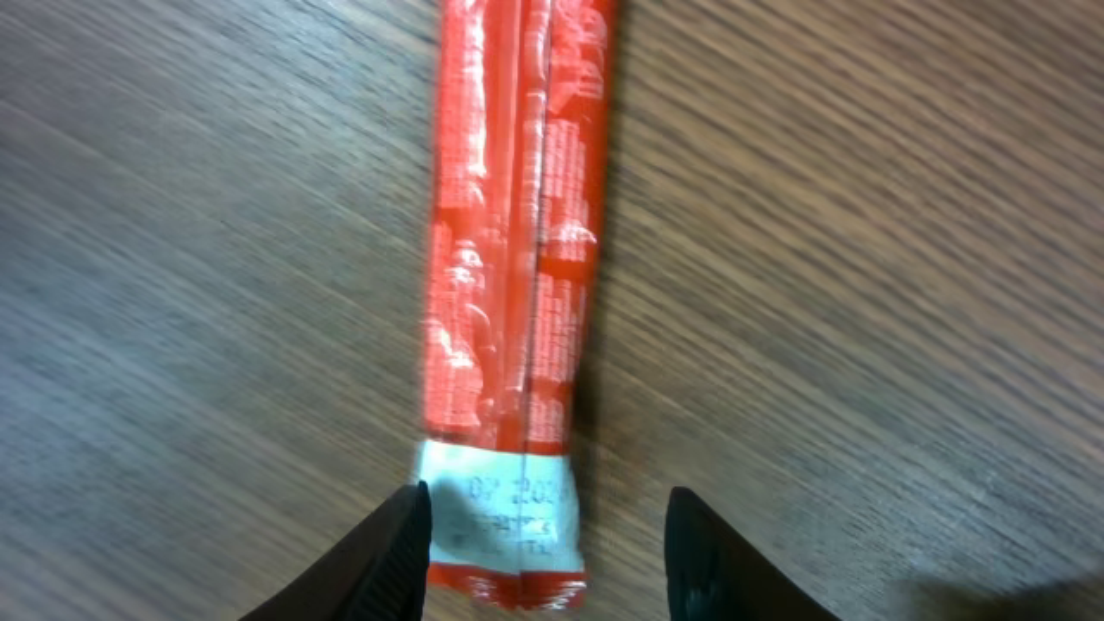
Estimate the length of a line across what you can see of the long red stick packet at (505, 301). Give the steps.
Actual span ≈ 2.9 cm
Opposite edges: (426, 298), (586, 306)
Span in pixels = √((586 − 426)² + (306 − 298)²) = 160 px
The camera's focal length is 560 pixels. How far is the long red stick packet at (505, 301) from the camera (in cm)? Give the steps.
Distance from the camera = focal length × actual span ÷ span in pixels = 560 × 2.9 ÷ 160 = 10.2 cm
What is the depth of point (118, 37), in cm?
10.6
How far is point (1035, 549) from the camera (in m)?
0.105
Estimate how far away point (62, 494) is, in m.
0.114
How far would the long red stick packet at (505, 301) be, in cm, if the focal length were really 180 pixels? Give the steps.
Distance from the camera = focal length × actual span ÷ span in pixels = 180 × 2.9 ÷ 160 = 3.3 cm
